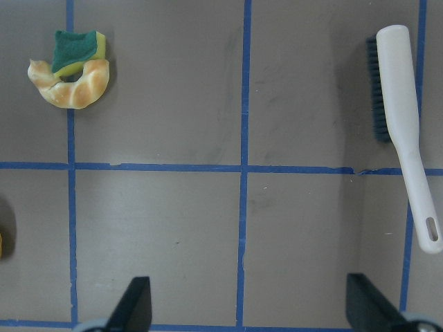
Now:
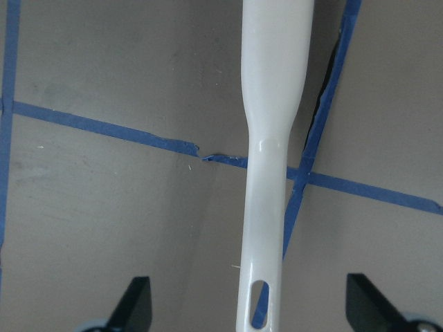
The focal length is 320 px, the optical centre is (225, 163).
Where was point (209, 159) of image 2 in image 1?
[361, 174]
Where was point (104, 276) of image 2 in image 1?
[309, 259]
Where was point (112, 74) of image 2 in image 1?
[301, 139]
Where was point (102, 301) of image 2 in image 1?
[309, 276]
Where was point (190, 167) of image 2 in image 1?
[351, 180]
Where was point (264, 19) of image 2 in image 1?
[396, 100]
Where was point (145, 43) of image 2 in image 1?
[317, 120]
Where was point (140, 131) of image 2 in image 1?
[321, 166]
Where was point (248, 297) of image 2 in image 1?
[426, 227]
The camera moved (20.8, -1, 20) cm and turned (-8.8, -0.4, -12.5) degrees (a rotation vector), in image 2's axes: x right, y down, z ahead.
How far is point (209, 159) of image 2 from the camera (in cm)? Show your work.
In image 1: (361, 174)
Lens distortion: small
Corrected for the turn = (361, 174) rotated by (8.8, 0.4, 12.5) degrees = (363, 155)
Disparity in x = 363 - 209 = 154 px
Pixels from centre = 363 - 225 = 138 px
Depth = (focal length × move right - pixels from centre × move ahead) / disparity = (320 × 20.8 - 138 × 20) / 154 = (6656 - 2760) / 154 = 3896 / 154 = 25.3 cm
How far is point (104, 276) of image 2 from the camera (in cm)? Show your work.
In image 1: (309, 259)
Lens distortion: small
Corrected for the turn = (309, 259) rotated by (8.8, 0.4, 12.5) degrees = (291, 223)
Disparity in x = 291 - 104 = 187 px
Pixels from centre = 291 - 225 = 66 px
Depth = (focal length × move right - pixels from centre × move ahead) / disparity = (320 × 20.8 - 66 × 20) / 187 = (6656 - 1320) / 187 = 5336 / 187 = 28.5 cm
